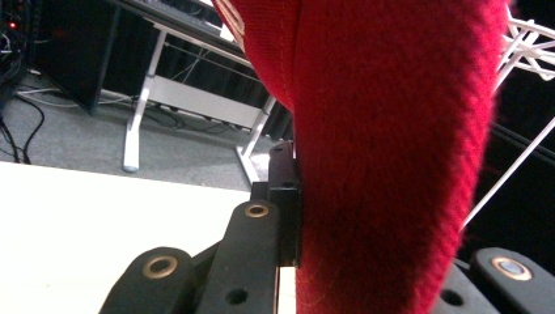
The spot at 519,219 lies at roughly 109.3 centimeters from the camera.
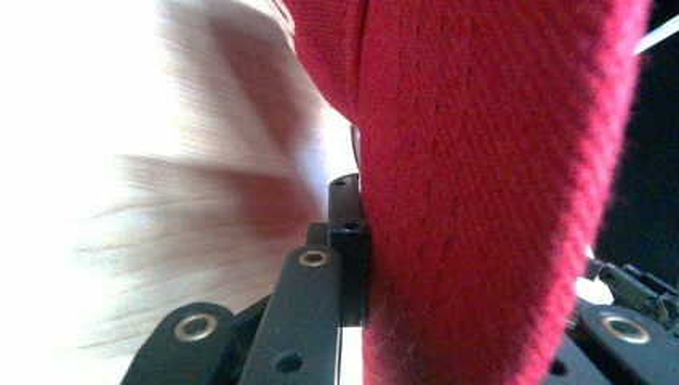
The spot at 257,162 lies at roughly 18.1 centimeters from the camera.
